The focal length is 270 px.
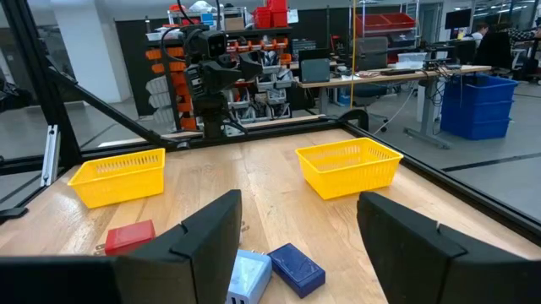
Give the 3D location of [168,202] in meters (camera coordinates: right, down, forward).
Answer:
(-0.180, 0.085, 0.473)

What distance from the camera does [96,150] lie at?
28.63 inches

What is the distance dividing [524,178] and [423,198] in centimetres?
232.3

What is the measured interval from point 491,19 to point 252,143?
18.311 ft

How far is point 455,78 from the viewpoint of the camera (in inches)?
109.76

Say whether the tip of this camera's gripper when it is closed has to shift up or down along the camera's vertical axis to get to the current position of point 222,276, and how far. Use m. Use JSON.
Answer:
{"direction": "down", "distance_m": 0.018}

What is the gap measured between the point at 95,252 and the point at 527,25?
246.70 inches

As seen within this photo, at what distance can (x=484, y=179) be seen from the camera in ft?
6.838

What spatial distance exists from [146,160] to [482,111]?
320.2 cm

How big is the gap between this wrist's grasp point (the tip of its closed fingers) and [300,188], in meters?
0.375

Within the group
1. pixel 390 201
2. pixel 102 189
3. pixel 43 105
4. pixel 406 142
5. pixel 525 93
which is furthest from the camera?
pixel 525 93

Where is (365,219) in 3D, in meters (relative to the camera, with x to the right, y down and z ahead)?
(0.033, 0.023, 0.096)

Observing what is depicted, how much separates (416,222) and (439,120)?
3.607 meters

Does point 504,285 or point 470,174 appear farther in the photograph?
point 470,174

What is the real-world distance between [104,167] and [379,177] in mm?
523

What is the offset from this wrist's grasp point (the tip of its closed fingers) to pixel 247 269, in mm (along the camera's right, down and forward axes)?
(-36, 101, 170)

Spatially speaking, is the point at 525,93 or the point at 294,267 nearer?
the point at 294,267

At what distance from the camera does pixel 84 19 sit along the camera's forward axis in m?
4.093

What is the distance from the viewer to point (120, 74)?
4.493 m

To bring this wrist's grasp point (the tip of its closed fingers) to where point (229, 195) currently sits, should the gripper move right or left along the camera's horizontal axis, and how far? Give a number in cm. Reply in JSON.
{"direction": "left", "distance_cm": 2.6}

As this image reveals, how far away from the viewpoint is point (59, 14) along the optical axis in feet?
13.268

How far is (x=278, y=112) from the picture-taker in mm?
2431

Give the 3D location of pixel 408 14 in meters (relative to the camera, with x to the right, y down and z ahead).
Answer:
(2.444, -2.488, 4.849)

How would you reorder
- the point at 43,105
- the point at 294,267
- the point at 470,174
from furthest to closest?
the point at 470,174, the point at 43,105, the point at 294,267

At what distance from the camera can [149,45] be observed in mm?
2722

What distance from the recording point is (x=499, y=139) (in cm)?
278.0

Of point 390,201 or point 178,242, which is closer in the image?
point 178,242
